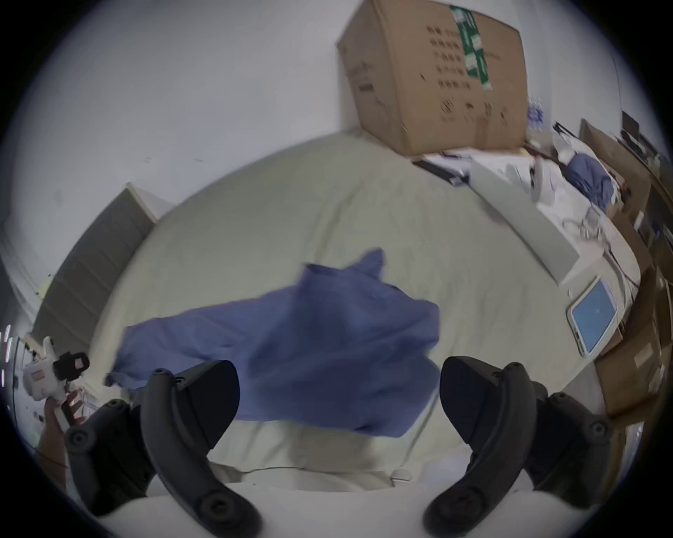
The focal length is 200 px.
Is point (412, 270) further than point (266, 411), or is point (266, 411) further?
point (412, 270)

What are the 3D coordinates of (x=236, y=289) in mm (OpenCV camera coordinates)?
(-159, 32, 294)

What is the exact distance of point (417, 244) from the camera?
268 millimetres

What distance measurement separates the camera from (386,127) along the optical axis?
524 mm

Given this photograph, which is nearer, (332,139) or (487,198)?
(487,198)

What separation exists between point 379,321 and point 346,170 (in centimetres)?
42.2

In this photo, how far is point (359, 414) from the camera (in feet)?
0.492

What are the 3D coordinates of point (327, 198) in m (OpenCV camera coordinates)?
(-0.017, -0.149, 0.400)

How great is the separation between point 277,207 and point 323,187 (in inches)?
4.59

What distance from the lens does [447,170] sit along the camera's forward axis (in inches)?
14.58

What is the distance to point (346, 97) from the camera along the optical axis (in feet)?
2.506

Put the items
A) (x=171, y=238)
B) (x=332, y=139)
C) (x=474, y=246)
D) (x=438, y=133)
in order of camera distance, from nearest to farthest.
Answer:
(x=474, y=246)
(x=438, y=133)
(x=171, y=238)
(x=332, y=139)

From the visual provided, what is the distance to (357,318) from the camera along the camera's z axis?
0.689 feet

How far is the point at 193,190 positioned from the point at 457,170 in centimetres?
133.5

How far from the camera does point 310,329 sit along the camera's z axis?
21.9 centimetres

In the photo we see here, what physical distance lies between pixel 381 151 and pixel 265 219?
0.407 metres

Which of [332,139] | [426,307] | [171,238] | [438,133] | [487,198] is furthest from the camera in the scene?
[332,139]

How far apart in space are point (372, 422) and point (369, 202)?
340 mm

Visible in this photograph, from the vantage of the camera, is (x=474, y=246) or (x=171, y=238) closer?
(x=474, y=246)

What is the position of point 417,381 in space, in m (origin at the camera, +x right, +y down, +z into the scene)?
(0.077, 0.105, 0.158)

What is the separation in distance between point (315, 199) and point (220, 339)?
0.322 m

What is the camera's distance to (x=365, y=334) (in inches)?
7.77

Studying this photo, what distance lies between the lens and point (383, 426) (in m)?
0.139
